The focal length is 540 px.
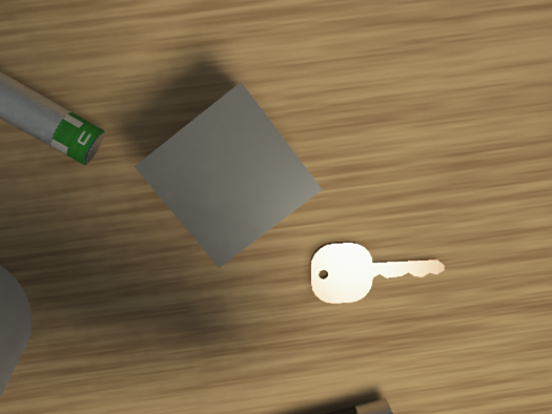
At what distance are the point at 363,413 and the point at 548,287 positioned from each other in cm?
9.3

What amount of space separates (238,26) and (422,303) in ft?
0.427

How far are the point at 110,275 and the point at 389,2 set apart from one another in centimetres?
14.7

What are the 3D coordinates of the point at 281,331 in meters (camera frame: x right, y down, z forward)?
(0.002, 0.051, 0.219)

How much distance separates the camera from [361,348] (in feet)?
0.733

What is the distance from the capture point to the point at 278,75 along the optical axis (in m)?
0.201

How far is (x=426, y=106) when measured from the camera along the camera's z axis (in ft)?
0.679

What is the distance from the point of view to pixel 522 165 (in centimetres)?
21.4

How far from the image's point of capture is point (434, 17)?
0.661 ft

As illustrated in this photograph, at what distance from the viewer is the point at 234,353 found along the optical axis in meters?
0.220

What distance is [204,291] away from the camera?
214mm

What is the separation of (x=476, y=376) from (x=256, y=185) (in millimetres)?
137

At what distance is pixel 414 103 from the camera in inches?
8.13

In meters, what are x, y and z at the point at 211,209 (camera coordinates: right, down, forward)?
(-0.020, 0.001, 0.167)
